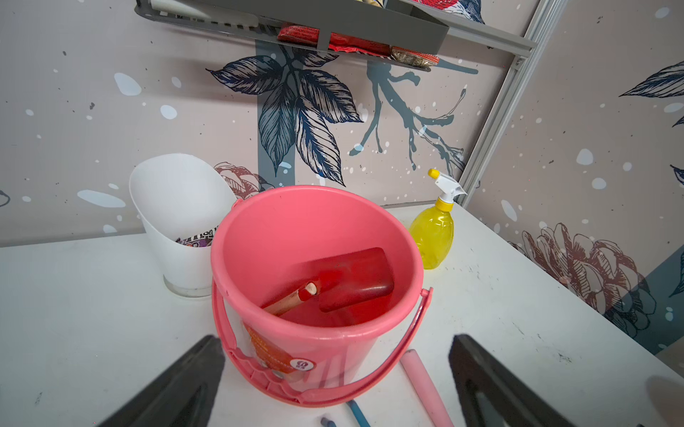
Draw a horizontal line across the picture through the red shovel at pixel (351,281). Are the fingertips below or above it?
below
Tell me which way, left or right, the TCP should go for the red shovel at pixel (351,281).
right
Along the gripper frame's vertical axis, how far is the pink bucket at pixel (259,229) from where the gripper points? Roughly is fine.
7 cm down
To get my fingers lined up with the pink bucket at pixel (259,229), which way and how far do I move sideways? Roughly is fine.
10 cm left
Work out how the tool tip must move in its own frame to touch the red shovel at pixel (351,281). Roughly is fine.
2 cm right / 11 cm down / 16 cm forward
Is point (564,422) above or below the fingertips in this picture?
below
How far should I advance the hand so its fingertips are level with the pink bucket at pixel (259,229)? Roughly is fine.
roughly 19 cm
